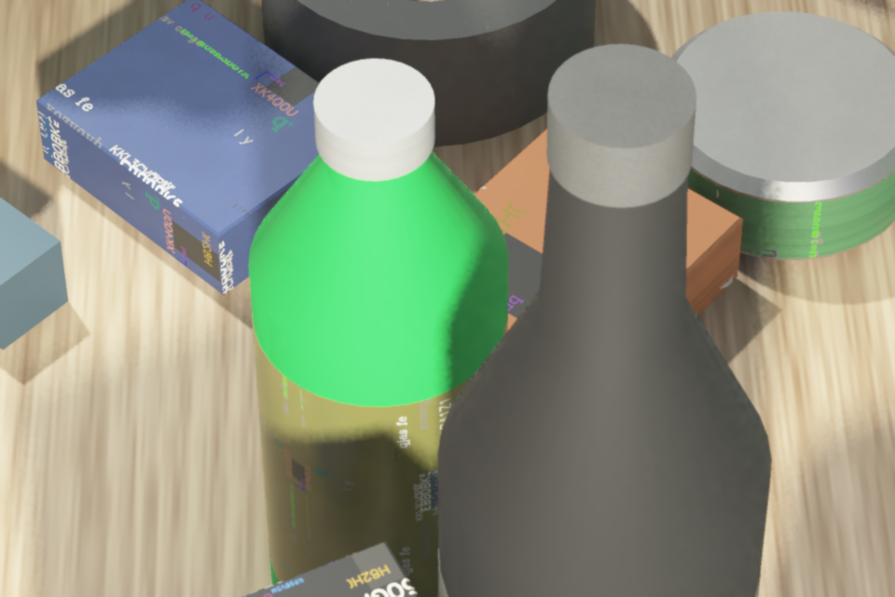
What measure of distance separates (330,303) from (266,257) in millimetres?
26

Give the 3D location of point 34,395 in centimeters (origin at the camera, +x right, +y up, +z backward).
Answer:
(-12.6, -2.9, -101.0)

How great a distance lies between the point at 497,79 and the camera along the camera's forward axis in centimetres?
106.4

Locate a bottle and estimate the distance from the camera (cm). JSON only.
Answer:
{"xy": [368, 326], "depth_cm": 84.0}

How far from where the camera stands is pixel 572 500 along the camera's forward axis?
28.35 inches

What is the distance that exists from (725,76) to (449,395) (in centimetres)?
23.0

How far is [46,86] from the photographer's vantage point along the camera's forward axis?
1.100m

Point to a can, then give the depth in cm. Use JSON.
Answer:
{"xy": [794, 131], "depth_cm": 103.5}

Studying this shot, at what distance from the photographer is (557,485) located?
2.362 feet

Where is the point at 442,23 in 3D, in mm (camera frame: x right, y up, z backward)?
(-2, 87, -1049)

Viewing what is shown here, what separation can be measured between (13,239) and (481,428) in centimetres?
31.9

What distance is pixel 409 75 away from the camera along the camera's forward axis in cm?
82.8

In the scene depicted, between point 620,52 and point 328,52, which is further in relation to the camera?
point 328,52

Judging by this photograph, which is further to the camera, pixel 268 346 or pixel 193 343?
pixel 193 343

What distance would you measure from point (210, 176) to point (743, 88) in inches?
6.72

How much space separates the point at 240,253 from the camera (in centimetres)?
103.0

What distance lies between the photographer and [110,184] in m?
1.051

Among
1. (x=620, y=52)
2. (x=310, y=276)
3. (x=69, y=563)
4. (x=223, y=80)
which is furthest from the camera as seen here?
(x=223, y=80)

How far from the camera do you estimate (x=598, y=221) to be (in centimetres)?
67.6
